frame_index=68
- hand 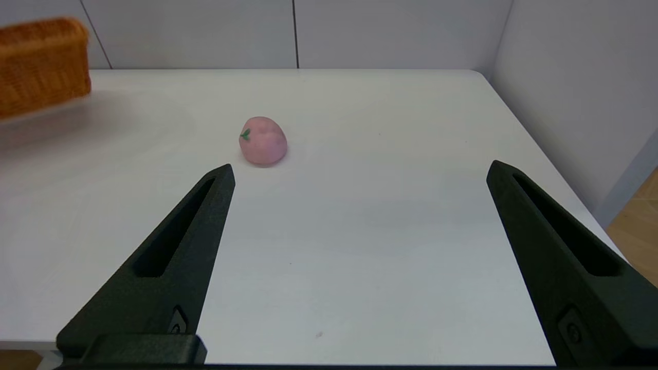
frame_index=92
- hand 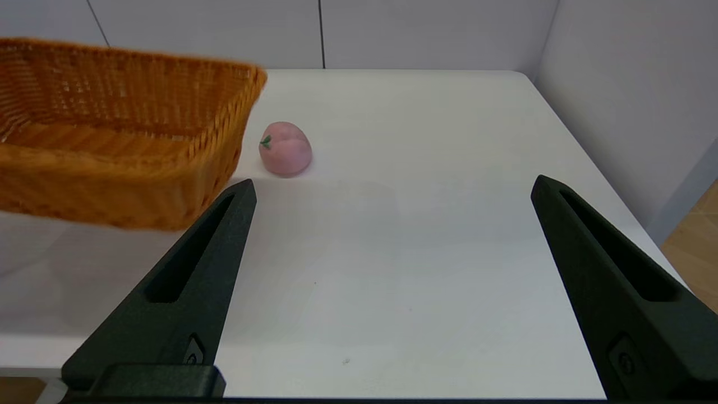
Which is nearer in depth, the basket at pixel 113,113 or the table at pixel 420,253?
table
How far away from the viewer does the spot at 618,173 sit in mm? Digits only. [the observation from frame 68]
358
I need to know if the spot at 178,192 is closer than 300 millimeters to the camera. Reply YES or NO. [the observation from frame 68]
NO
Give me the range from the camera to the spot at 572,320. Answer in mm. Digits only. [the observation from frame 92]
276
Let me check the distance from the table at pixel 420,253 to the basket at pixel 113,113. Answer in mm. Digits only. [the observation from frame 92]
363
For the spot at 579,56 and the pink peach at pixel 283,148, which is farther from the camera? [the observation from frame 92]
spot at 579,56
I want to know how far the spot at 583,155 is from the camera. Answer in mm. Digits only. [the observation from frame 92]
450
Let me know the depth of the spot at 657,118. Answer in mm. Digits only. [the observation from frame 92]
380
